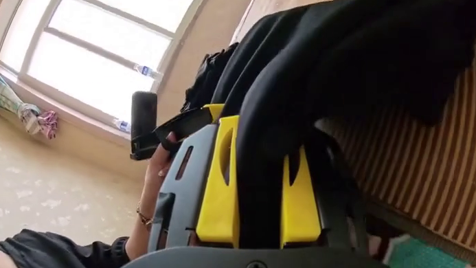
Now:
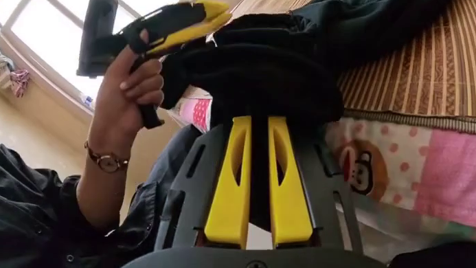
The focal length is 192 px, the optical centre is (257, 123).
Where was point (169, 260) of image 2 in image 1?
on the gripper
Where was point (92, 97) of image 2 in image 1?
[127, 120]
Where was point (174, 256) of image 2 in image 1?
on the gripper
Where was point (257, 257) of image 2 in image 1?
on the gripper
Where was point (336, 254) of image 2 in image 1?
on the gripper
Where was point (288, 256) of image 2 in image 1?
on the gripper
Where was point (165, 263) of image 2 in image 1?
on the gripper
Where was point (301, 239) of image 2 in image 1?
on the gripper
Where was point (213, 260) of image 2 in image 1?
on the gripper
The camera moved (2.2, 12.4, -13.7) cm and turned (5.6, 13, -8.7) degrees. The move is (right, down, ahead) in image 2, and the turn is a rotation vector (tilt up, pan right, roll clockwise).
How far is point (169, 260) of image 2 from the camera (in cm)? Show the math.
In image 1: it moves with the camera, so can't triangulate
Estimated depth ≈ 4.5 cm
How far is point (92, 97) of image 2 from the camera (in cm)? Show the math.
In image 1: (127, 120)
Lens distortion: too large to triangulate
Estimated depth ≈ 120.4 cm
